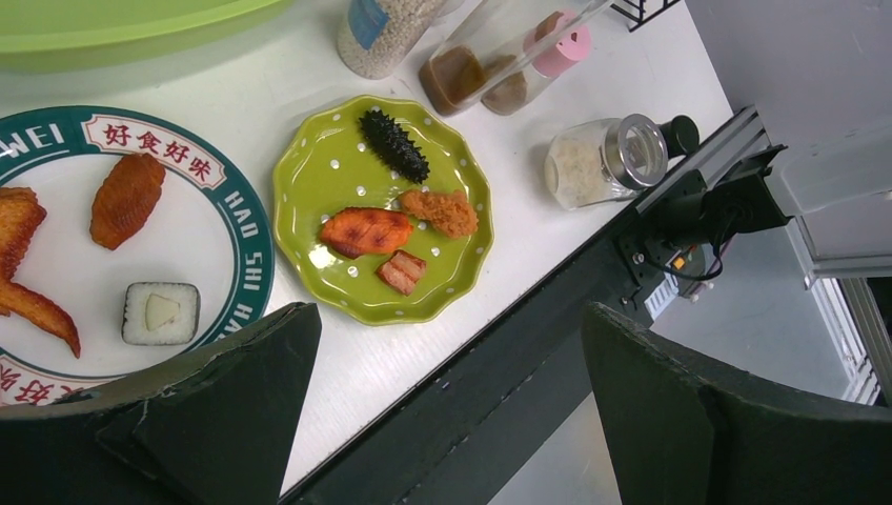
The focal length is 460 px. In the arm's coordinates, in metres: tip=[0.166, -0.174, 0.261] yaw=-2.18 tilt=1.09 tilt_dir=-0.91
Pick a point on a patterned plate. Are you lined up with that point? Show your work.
Patterned plate: pixel (329, 176)
Spot straight below the gripper: (301, 317)
Offset right in the image ≈ 0.015 m
Offset up in the image ≈ 0.114 m
Image right, in the arm's axes = (cos(yaw), sin(yaw)) = (cos(-2.18), sin(-2.18)) = (-0.572, -0.820)
Image up, in the arm's axes = (-sin(yaw), cos(yaw)) = (0.820, -0.572)
Move = offset right * image right + offset up * image up = 0.015 * (-0.572, -0.820) + 0.114 * (0.820, -0.572) = (0.085, -0.078) m
Goal = tip + move = (0.166, -0.174) + (0.085, -0.078) = (0.251, -0.252) m
Length of the move = sqrt(0.085^2 + (-0.078)^2) = 0.115 m
Lined up (within 0.02 m)? 0.115 >= 0.02, so no
